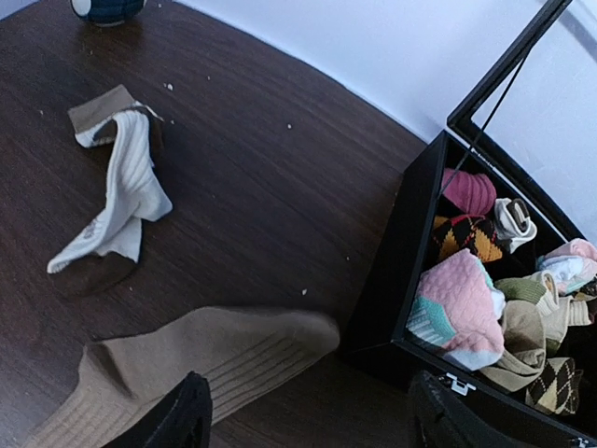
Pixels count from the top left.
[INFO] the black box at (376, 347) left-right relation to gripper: right
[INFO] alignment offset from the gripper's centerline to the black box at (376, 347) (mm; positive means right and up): (44, -57)
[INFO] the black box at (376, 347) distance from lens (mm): 182
